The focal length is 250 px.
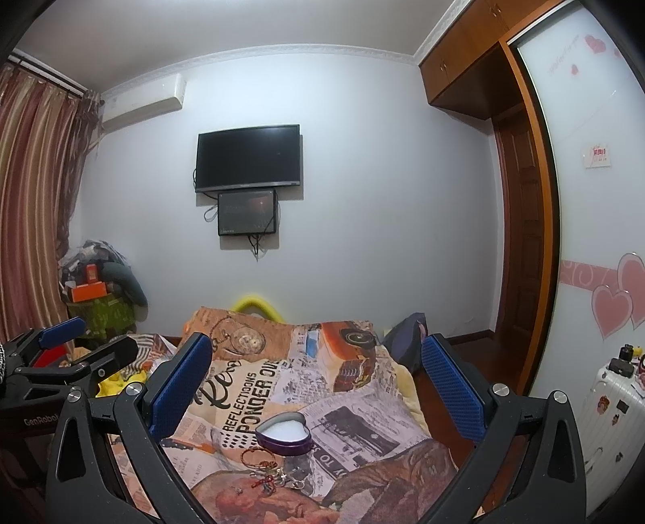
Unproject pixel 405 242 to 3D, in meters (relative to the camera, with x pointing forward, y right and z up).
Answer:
(1.707, 0.655, 0.175)

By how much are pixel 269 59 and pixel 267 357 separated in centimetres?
211.2

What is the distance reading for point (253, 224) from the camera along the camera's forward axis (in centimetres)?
156.1

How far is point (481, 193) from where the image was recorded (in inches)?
67.06

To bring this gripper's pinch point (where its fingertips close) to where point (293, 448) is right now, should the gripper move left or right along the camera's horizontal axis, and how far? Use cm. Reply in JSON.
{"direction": "left", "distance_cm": 3.6}

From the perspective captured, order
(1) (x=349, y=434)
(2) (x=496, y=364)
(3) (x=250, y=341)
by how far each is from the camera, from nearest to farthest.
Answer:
(1) (x=349, y=434) → (3) (x=250, y=341) → (2) (x=496, y=364)

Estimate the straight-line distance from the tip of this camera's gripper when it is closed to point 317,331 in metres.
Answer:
0.922

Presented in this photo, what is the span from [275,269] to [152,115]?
1704mm

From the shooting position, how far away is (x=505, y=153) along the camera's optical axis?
4.895 feet

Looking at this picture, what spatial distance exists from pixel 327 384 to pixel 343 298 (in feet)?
3.764

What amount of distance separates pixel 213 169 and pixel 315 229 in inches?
32.31

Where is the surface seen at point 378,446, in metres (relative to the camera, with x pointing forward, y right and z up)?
(0.336, 0.110, -0.309)

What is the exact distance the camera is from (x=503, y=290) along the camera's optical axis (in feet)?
5.563

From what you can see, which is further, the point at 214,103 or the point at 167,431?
the point at 214,103

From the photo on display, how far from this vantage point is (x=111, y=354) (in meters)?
0.106

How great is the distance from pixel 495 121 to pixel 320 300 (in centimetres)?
220.5

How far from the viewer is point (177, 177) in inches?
61.30

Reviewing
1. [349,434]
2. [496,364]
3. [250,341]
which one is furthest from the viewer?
[496,364]

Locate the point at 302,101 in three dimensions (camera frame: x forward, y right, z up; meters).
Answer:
(1.546, -0.087, 1.220)

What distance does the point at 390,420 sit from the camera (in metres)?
0.411

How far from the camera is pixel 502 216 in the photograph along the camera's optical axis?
167.7 cm

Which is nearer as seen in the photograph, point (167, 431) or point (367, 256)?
point (167, 431)

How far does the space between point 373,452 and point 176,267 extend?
5.704 feet

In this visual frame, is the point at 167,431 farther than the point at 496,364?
No

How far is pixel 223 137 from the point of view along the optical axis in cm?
147.6

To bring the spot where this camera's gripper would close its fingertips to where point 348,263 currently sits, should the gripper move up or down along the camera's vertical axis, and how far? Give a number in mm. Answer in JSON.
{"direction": "up", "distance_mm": 57}

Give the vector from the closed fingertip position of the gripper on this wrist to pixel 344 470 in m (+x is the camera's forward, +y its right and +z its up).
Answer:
(0.157, 0.045, -0.278)
